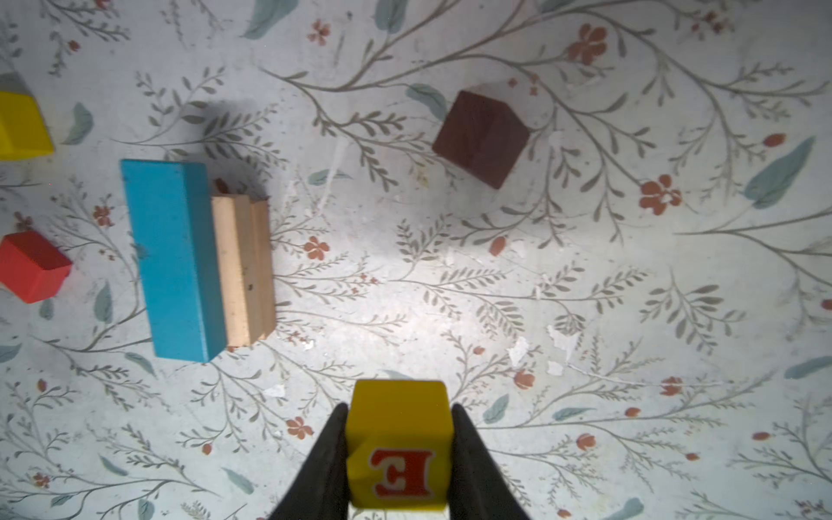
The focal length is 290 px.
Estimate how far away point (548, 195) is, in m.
0.15
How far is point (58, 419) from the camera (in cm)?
22.7
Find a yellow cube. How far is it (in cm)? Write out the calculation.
Location: (400, 423)
Endpoints: (346, 443), (451, 446)
Apparent size = √((451 - 346)² + (446 - 443)²) = 105 px
Actual size ≈ 2.8 cm
Distance = focal length · actual size / apparent size = 290 · 2.8 / 105 = 7.7 cm
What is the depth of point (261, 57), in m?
0.15
